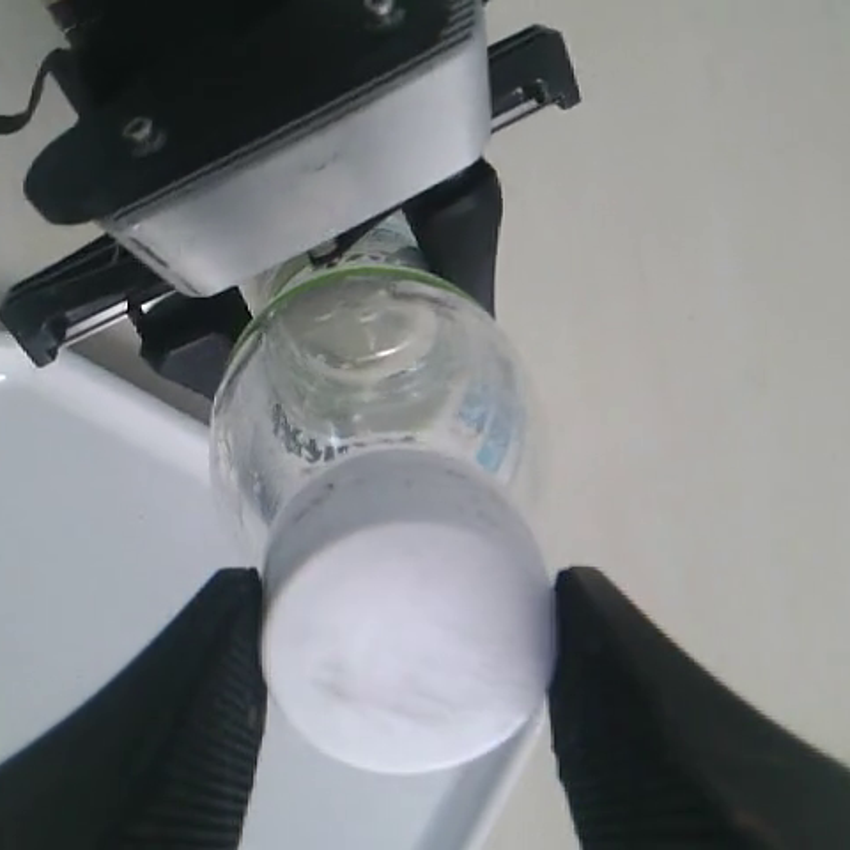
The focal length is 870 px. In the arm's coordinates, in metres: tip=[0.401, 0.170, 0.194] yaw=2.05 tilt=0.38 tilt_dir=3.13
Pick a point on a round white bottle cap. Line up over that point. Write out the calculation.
Round white bottle cap: pixel (402, 640)
Spot straight below the gripper: (287, 465)
Error right in the image ~ -0.007 m (as if seen from straight overhead; perspective puts the point's pixel right of the landing spot)
Error up in the image ~ 0.007 m (as if seen from straight overhead; perspective puts the point's pixel below the landing spot)
Image right, in the arm's axes = (cos(yaw), sin(yaw)) = (cos(2.05), sin(2.05)) = (-0.461, 0.887)
Image up, in the arm's axes = (-sin(yaw), cos(yaw)) = (-0.887, -0.461)
Move = error right * image right + error up * image up = -0.007 * (-0.461, 0.887) + 0.007 * (-0.887, -0.461) = (-0.003, -0.009) m
New position = tip + move = (0.401, 0.170) + (-0.003, -0.009) = (0.398, 0.161) m
Length of the move = sqrt((-0.003)**2 + (-0.009)**2) = 0.009 m
Lined up already (within 0.02 m)? 0.009 < 0.02, so yes
